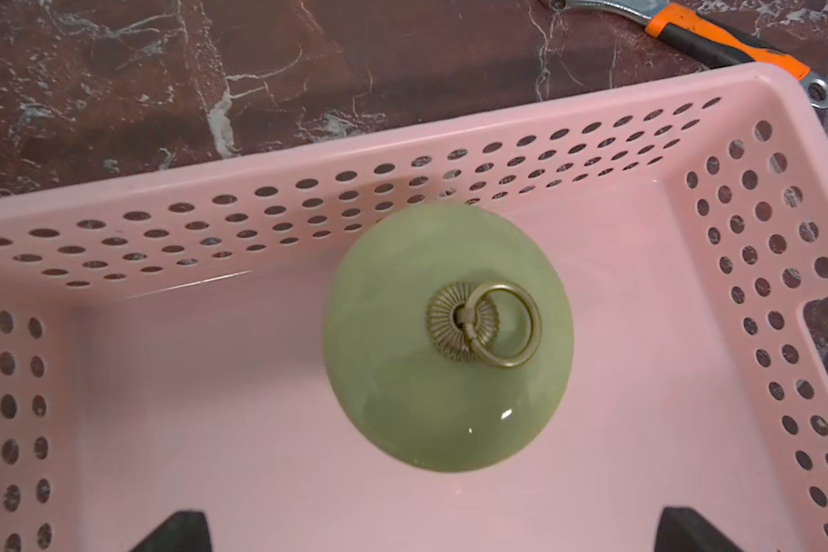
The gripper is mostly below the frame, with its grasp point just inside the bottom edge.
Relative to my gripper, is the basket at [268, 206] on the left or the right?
Left, that's it.
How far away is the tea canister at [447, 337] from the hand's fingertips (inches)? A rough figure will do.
2 inches, roughly.
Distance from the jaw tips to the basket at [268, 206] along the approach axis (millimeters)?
Approximately 111 millimeters.
